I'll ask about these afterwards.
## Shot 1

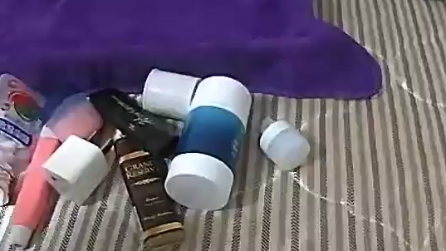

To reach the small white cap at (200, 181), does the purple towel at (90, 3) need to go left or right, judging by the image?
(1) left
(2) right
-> 2
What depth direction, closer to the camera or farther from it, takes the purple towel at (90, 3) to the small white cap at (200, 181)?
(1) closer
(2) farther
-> 1
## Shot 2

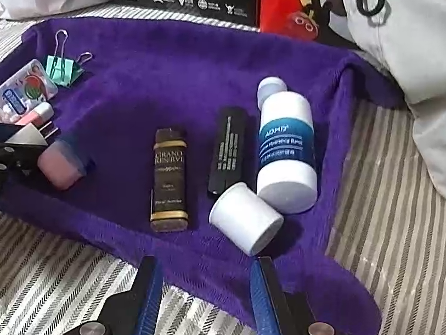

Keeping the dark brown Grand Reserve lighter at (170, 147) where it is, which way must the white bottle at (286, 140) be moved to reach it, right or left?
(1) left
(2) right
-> 1
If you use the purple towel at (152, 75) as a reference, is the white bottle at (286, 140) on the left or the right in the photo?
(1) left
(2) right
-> 2
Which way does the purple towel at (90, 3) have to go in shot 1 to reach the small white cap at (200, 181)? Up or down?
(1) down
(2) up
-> 1
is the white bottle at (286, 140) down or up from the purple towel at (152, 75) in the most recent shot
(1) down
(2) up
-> 1
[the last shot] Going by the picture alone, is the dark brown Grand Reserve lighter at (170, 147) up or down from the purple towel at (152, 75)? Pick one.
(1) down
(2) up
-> 1
